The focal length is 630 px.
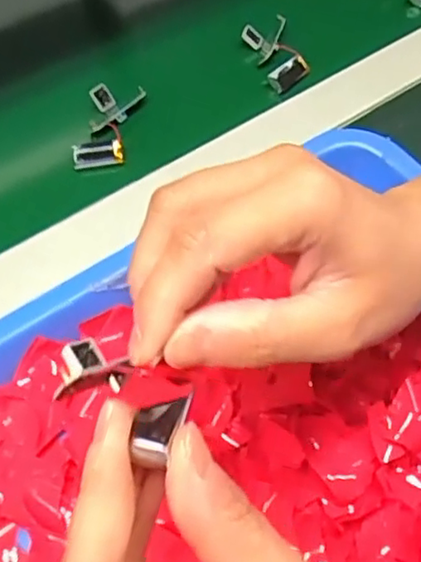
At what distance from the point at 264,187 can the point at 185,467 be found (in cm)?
8.4

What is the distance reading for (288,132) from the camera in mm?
410

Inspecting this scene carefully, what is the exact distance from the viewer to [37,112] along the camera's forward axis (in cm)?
131.5

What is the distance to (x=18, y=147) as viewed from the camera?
4.489 ft

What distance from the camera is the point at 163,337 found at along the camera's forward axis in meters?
0.185

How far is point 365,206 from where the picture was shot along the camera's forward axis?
0.650 ft

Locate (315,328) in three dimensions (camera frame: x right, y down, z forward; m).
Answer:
(0.033, 0.014, 0.194)

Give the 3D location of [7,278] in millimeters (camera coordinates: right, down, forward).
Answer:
(-115, -3, 372)

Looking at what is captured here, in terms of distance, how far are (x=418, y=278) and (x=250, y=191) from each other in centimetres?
7.0

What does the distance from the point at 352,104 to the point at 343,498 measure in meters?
0.255

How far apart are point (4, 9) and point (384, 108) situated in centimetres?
120.2

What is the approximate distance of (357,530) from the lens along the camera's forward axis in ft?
0.922

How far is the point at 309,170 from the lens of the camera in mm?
190

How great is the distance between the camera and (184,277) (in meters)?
0.180

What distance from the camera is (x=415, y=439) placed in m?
0.284

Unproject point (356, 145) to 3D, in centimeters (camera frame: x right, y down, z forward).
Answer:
(8.6, -8.0, 35.6)
